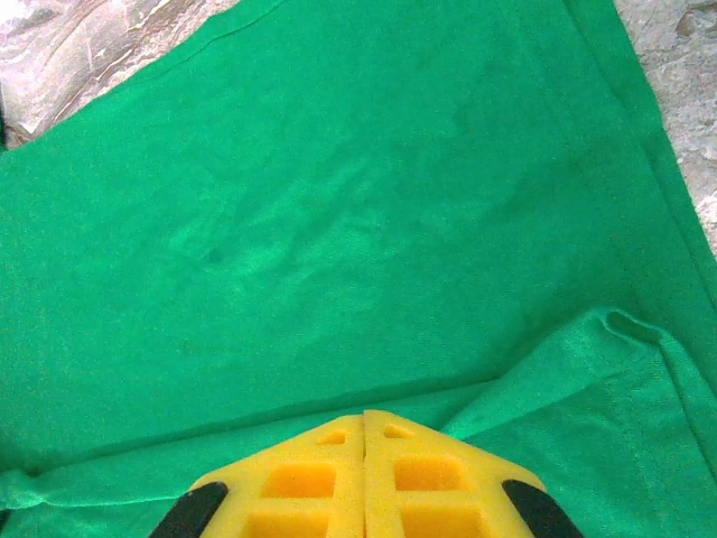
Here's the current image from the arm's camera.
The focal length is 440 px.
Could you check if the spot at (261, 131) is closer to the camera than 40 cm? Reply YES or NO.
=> YES
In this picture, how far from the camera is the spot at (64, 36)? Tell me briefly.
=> Approximately 30.6 cm.
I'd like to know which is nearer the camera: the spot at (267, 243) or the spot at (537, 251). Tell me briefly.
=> Closer: the spot at (537, 251)
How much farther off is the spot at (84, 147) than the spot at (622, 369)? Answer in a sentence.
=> The spot at (84, 147) is farther by 13.4 cm.
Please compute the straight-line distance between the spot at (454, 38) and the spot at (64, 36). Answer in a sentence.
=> That's roughly 28.5 cm.
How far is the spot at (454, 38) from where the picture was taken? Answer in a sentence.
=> I'd say 18.2 cm.
